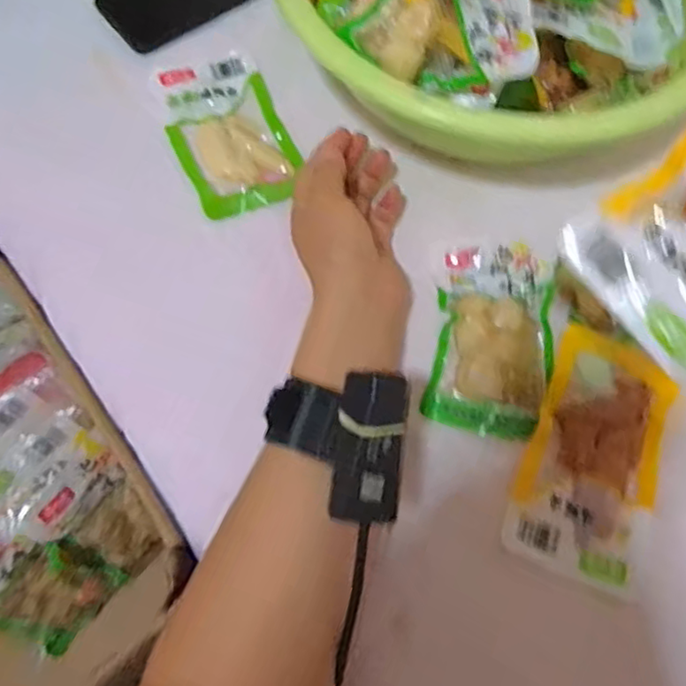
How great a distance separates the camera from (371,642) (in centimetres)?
36.7

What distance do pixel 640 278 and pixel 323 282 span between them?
173 millimetres

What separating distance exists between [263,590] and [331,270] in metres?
0.160

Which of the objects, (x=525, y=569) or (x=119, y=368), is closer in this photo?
(x=525, y=569)

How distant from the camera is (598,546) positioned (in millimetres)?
376

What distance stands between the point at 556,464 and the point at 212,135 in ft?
1.059

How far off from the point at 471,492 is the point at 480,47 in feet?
0.876

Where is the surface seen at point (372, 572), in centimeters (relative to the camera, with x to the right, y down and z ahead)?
(1.9, 11.9, 37.4)

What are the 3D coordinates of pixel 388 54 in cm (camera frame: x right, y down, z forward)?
(3.0, -18.8, 38.5)

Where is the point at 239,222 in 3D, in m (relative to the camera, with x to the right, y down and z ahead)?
(-0.071, -0.088, 0.448)

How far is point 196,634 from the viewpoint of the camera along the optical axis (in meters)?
0.333

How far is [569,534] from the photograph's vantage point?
37.7 centimetres

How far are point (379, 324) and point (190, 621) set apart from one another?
0.556ft

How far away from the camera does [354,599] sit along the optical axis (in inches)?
12.82

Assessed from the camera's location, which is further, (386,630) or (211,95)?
(211,95)

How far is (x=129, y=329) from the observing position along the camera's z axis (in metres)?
0.444

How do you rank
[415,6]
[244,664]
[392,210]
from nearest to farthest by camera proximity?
[244,664], [415,6], [392,210]

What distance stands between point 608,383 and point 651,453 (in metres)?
0.047

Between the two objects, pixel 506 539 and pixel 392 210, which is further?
pixel 392 210

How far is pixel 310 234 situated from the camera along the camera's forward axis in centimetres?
37.3

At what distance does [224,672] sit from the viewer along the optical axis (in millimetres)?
323

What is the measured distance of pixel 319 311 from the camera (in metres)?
0.362

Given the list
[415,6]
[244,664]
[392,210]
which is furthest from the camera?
[392,210]
